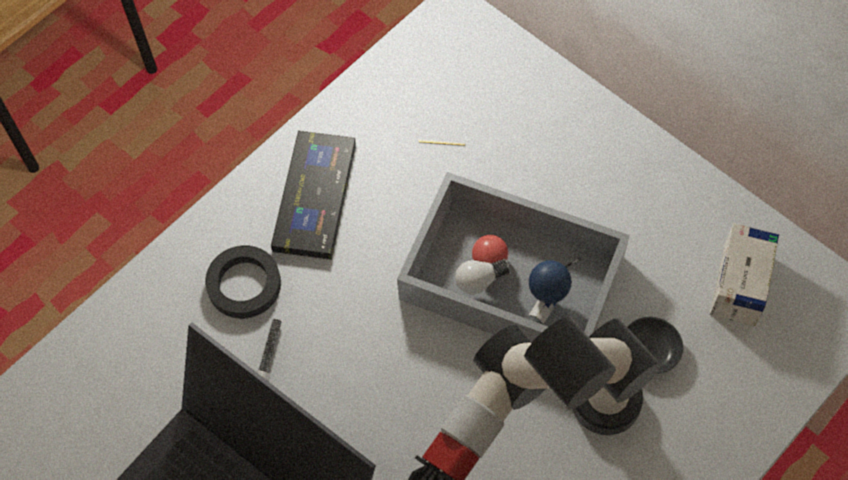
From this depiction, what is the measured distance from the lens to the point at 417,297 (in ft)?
6.53

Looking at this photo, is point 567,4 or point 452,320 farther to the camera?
point 567,4

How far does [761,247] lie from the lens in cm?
197.2

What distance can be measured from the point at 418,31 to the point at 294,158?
13.10 inches

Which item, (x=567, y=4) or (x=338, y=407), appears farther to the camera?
(x=567, y=4)

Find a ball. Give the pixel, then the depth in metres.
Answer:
(550, 282), 1.936 metres

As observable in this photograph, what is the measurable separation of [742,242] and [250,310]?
754mm

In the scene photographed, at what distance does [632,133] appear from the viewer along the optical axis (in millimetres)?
2155

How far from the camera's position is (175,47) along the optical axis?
129.14 inches

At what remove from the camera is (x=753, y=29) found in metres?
1.99

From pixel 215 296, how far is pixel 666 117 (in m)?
0.88

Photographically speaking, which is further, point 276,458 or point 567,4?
point 567,4

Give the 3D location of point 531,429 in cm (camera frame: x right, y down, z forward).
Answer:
(15.8, 27.9, 192.7)

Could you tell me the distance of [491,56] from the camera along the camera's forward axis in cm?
223.1

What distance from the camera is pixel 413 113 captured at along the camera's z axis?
2182 millimetres

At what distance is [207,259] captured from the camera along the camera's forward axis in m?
2.07

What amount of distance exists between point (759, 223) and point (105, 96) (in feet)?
5.82

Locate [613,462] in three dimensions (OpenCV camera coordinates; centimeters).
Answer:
(27.5, 32.3, 190.1)
